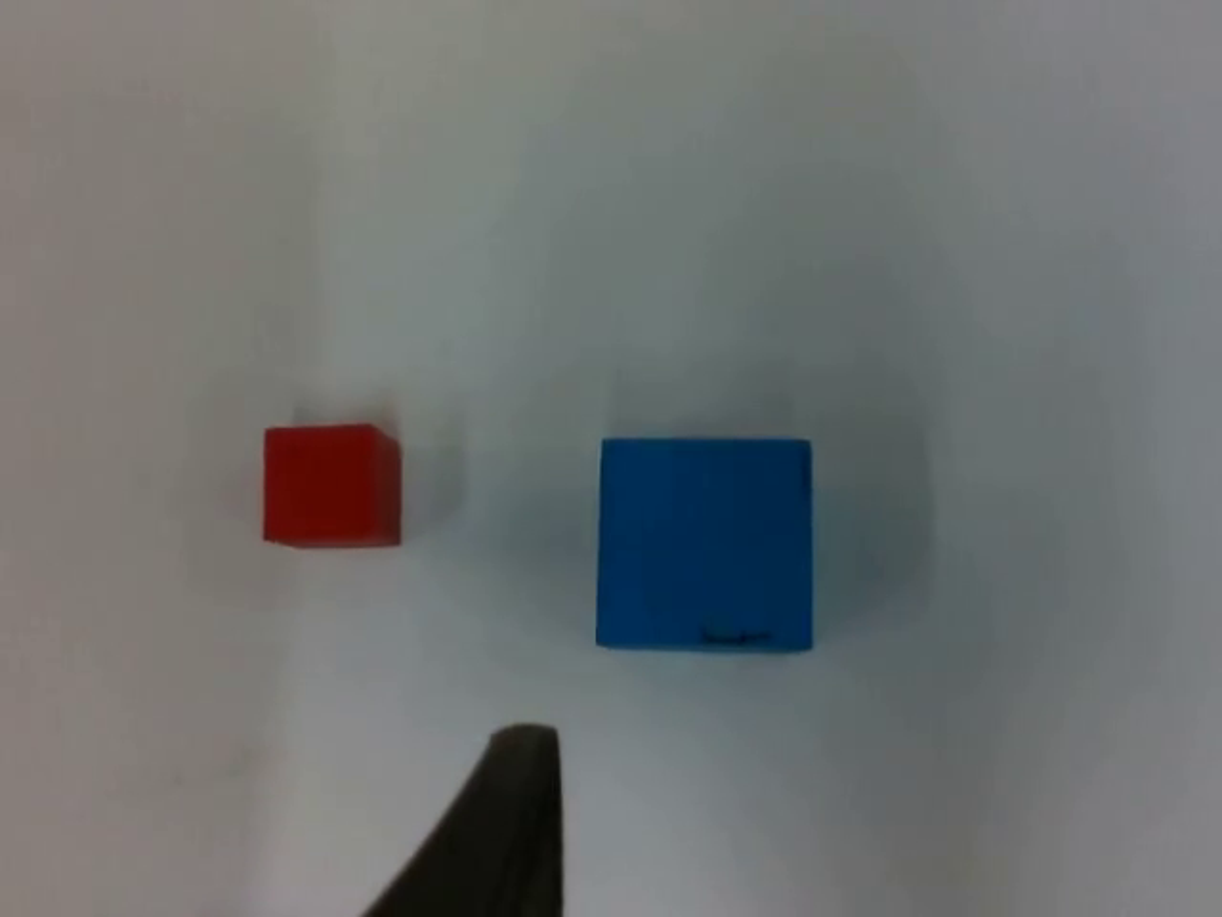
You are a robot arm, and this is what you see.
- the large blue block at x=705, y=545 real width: 49 mm
